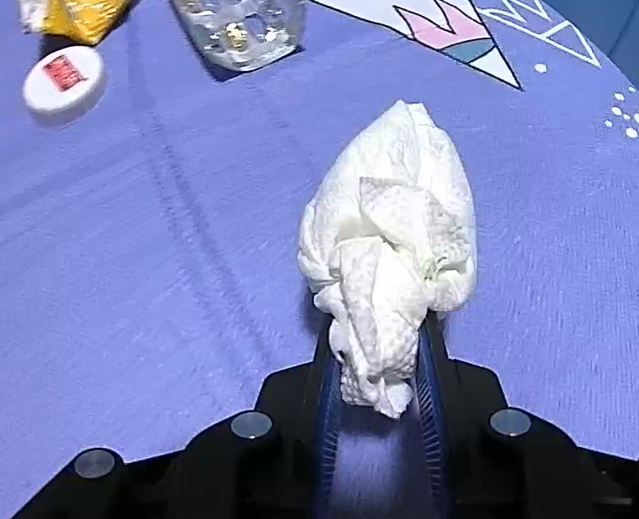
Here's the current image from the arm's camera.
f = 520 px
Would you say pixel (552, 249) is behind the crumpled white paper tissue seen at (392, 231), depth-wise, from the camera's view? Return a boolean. true
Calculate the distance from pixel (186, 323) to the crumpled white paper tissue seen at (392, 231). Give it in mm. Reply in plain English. 80 mm
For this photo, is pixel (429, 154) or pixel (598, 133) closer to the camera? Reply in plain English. I'd say pixel (429, 154).
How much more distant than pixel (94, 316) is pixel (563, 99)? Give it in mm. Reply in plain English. Roughly 47 mm farther from the camera.
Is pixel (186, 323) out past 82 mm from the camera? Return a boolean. true
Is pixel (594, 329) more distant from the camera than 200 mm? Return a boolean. false
